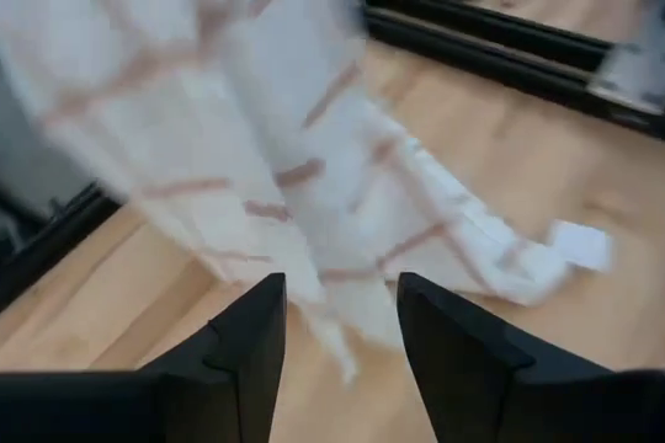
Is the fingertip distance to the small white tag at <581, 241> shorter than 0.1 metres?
Nope
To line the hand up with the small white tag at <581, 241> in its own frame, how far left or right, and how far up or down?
Right by 0.179 metres, down by 0.049 metres
